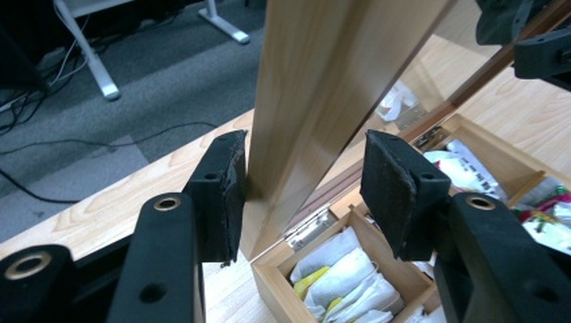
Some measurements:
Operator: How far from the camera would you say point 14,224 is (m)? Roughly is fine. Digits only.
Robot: 1.00
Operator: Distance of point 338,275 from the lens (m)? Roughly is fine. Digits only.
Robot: 0.20
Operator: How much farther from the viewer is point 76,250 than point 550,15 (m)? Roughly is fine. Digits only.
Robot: 0.07
